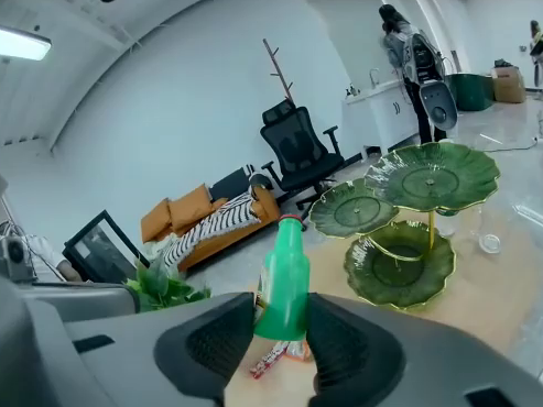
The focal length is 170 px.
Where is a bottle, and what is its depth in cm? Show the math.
Location: (284, 284)
Edges: (261, 275), (309, 279)
Span in the image = √((309 − 261)² + (279 − 275)²) = 48 px
Real span ≈ 3.1 cm
Distance from the camera = focal length × real span ÷ span in the image = 170 × 3.1 ÷ 48 = 11.0 cm
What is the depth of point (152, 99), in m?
1.40
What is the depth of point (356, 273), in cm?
35.6
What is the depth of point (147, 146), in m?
1.60
